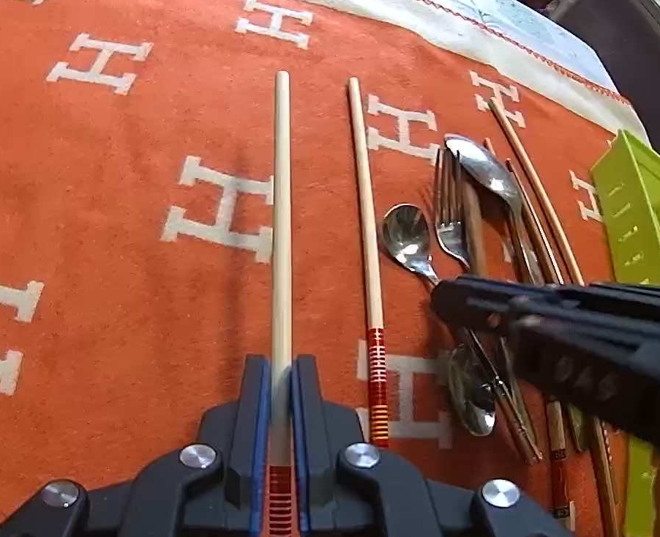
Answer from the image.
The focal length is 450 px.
The estimated depth of the surface at x=156, y=483 from the camera is 7 cm.
The estimated depth of the surface at x=496, y=186 from the camera is 24 cm.
The estimated depth of the surface at x=351, y=520 from the camera is 7 cm.
The estimated depth of the surface at x=651, y=293 from the camera is 15 cm.
The estimated depth of the surface at x=195, y=115 from the camera is 21 cm.
The estimated depth of the surface at x=40, y=61 from the camera is 19 cm.
In this image, the depth of the surface at x=629, y=382 is roughly 9 cm.
The straight-line distance between the surface at x=651, y=293 and the surface at x=195, y=115 is 22 cm.
